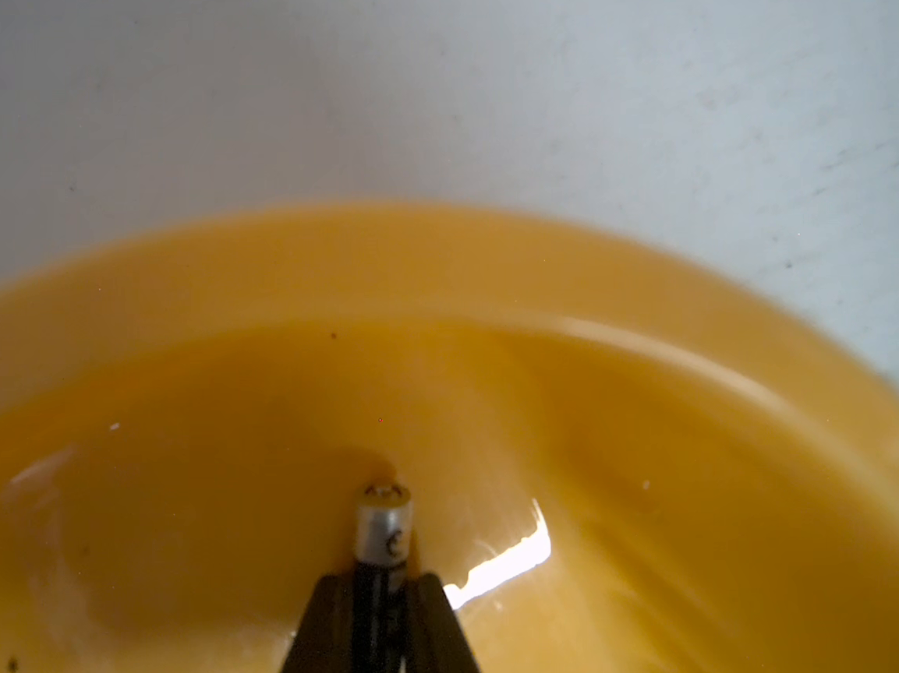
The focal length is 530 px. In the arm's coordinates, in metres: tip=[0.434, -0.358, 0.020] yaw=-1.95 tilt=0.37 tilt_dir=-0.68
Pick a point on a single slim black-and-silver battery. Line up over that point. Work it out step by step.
Single slim black-and-silver battery: at (379, 617)
Going straight down, the gripper lands at: (383, 595)
Offset right in the image ≈ -0.002 m
Offset up in the image ≈ 0.001 m
Image right, in the arm's axes = (cos(yaw), sin(yaw)) = (cos(-1.95), sin(-1.95)) = (-0.370, -0.929)
Image up, in the arm's axes = (-sin(yaw), cos(yaw)) = (0.929, -0.370)
Move = offset right * image right + offset up * image up = -0.002 * (-0.370, -0.929) + 0.001 * (0.929, -0.370) = (0.002, 0.001) m
Target = tip + move = (0.434, -0.358) + (0.002, 0.001) = (0.436, -0.357) m
Distance to move = sqrt(0.002^2 + 0.001^2) = 0.002 m
Lined up to begin with (within 0.02 m)? 0.002 < 0.02, so yes
